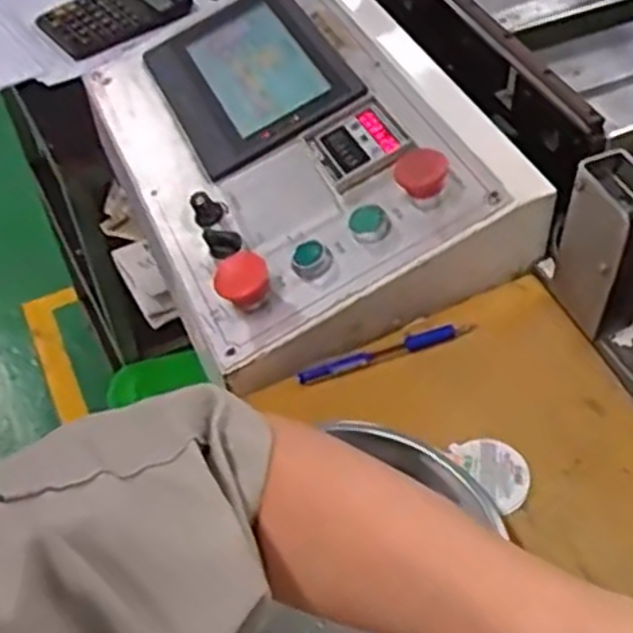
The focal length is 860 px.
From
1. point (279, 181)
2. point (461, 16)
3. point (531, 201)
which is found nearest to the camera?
point (531, 201)

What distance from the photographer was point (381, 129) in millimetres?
691

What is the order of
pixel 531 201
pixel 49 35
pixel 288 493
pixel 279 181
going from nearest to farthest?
pixel 288 493
pixel 531 201
pixel 279 181
pixel 49 35

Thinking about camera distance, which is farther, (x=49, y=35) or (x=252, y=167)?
(x=49, y=35)

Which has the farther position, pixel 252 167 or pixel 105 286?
pixel 105 286

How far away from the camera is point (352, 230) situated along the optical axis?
63.5 centimetres

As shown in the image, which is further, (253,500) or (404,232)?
(404,232)

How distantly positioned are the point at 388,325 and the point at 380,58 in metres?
0.254

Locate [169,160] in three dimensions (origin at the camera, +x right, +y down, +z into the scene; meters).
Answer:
(-0.130, -0.137, 0.767)

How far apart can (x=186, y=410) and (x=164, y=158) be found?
45.7 cm

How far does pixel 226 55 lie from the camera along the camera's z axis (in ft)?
2.674

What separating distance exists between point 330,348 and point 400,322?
0.060 metres

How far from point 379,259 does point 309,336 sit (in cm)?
7.6

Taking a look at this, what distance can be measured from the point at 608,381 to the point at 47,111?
29.97 inches

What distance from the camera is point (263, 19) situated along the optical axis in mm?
825

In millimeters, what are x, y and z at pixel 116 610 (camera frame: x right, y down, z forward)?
(-63, 93, 274)

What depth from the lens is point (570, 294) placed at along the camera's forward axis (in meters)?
0.620

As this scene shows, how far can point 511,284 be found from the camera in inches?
26.16

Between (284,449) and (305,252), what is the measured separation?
11.62 inches

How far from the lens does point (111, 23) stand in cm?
119.8

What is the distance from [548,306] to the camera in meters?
0.654

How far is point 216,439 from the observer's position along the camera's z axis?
13.72 inches

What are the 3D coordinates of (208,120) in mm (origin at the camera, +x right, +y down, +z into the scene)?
(-102, -184, 814)
